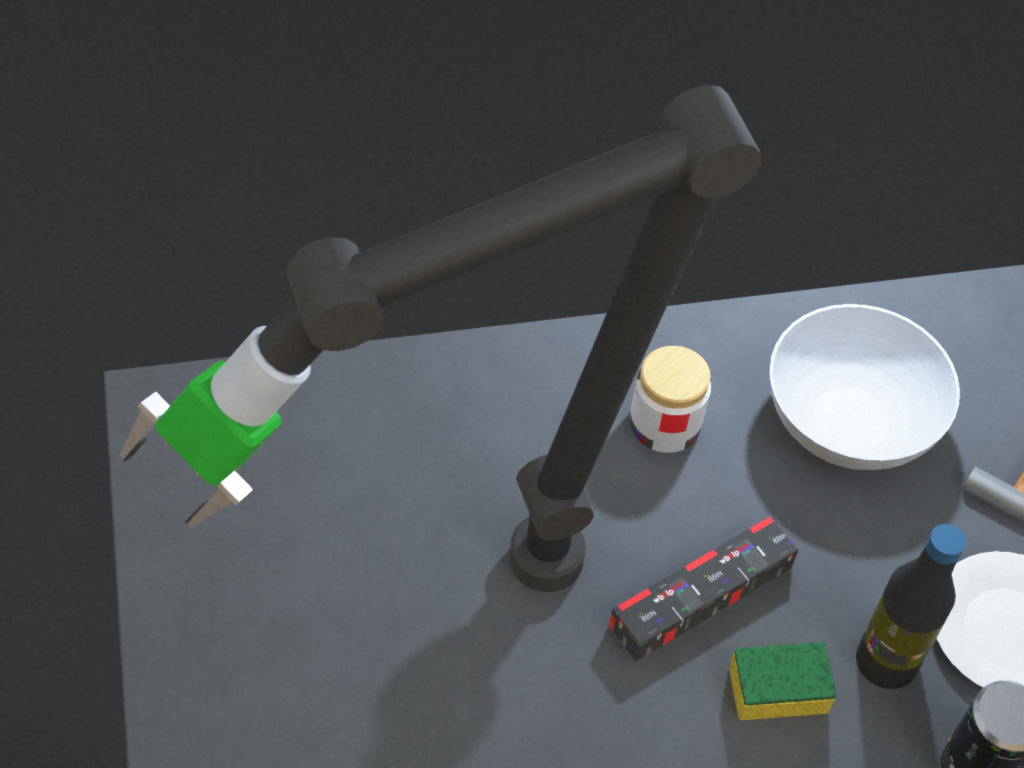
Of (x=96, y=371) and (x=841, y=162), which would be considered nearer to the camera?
(x=96, y=371)

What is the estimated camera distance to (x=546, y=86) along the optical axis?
10.838 ft

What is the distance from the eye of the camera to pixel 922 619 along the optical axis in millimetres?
1540

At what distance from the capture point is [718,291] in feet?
9.98

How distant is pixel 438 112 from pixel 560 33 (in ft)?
1.04

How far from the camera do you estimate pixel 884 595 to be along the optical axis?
157.2 centimetres

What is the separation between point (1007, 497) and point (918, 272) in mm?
1388

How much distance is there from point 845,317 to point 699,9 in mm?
1743

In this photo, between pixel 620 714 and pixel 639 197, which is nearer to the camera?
pixel 639 197

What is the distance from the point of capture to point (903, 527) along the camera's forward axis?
1.76 m

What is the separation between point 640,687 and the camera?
164.2 cm

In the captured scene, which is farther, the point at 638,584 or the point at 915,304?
the point at 915,304

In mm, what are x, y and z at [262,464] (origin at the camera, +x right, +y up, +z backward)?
(-250, -81, -1762)

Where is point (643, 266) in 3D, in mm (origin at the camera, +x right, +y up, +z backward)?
(101, 90, -1347)

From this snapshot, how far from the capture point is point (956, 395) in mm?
1762

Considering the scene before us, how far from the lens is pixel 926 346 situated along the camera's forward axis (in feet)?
5.94

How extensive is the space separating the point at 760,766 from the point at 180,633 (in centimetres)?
55.3
